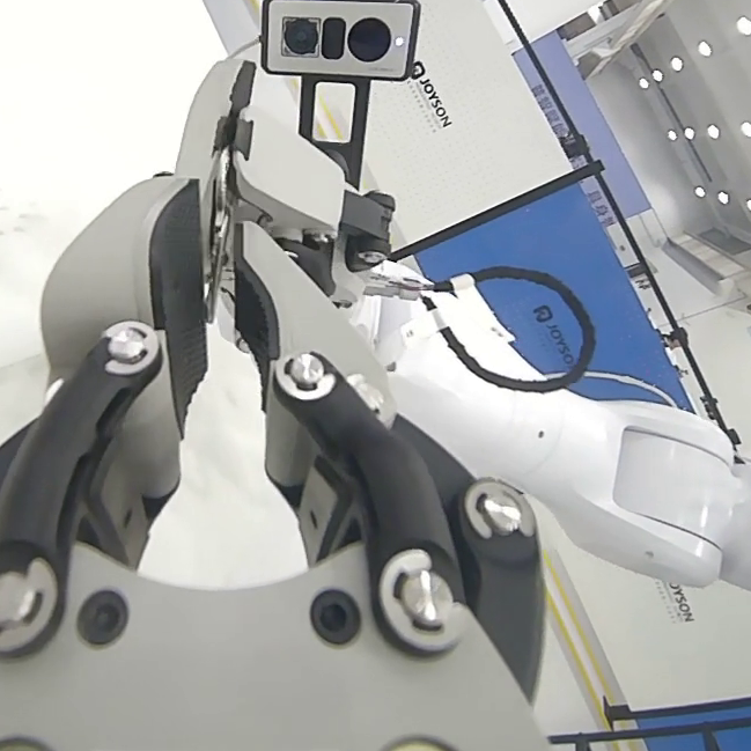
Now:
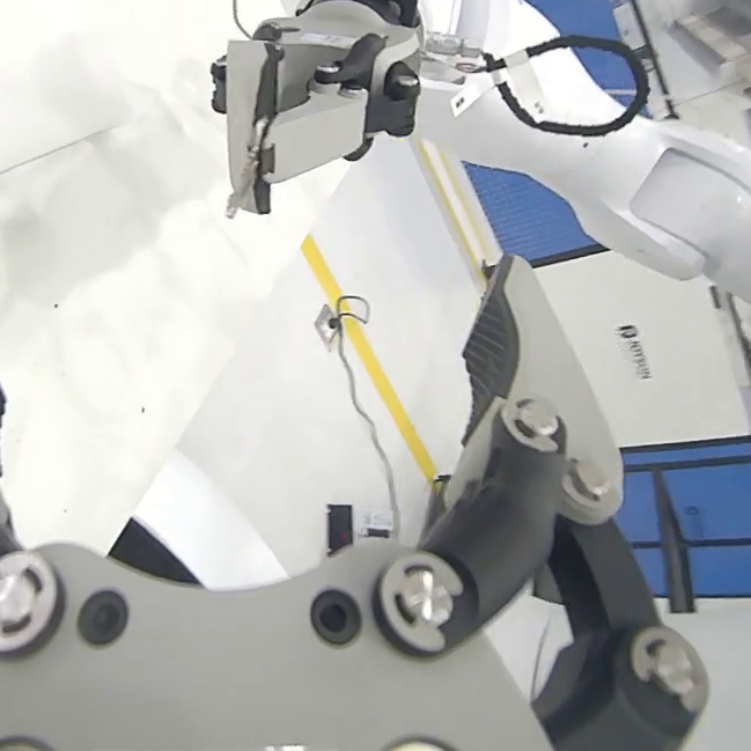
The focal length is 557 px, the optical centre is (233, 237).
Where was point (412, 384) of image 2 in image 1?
hidden
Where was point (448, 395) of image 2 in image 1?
hidden
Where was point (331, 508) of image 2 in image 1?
out of view
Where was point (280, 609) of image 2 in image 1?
on the gripper
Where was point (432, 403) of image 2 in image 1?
hidden
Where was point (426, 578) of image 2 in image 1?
on the gripper
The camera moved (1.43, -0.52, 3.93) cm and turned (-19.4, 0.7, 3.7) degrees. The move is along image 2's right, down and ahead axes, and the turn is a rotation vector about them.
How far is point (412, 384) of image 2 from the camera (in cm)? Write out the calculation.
Match in image 1: hidden, so can't triangulate
Estimated depth ≈ 232.7 cm
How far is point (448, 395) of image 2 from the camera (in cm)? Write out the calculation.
Match in image 1: hidden, so can't triangulate
Estimated depth ≈ 260.9 cm
